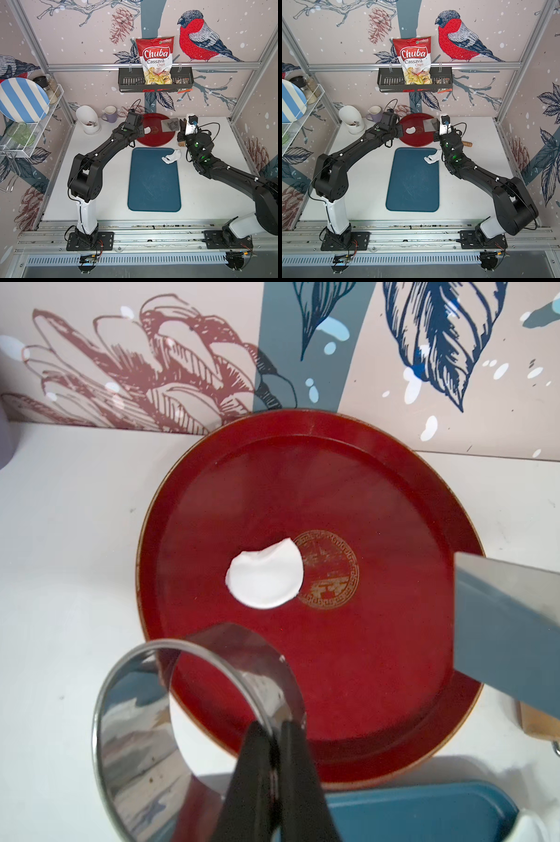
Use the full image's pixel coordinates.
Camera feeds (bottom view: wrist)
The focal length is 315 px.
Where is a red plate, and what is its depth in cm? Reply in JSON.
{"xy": [324, 485], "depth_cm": 31.8}
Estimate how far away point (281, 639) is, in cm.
25.6
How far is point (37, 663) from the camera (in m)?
0.223
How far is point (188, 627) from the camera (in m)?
0.247
